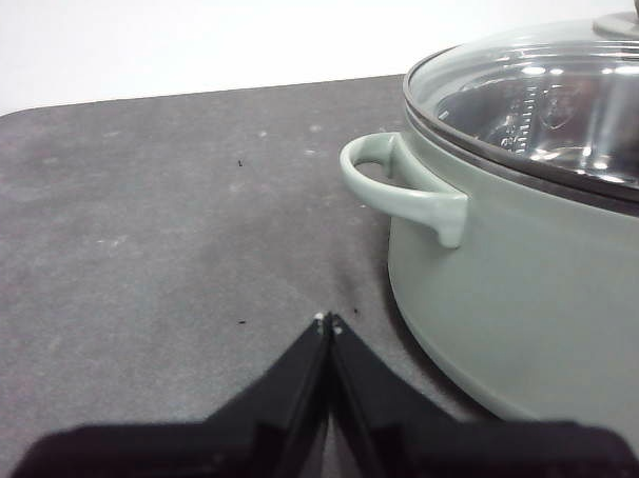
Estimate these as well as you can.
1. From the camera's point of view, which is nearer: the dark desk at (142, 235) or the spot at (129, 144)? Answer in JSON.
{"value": "dark desk at (142, 235)"}
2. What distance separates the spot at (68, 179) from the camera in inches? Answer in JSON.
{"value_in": 19.4}
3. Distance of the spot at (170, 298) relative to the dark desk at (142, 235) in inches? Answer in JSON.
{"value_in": 3.6}
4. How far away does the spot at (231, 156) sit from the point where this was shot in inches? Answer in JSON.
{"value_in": 20.6}
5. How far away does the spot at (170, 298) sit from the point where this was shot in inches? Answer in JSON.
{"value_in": 13.0}
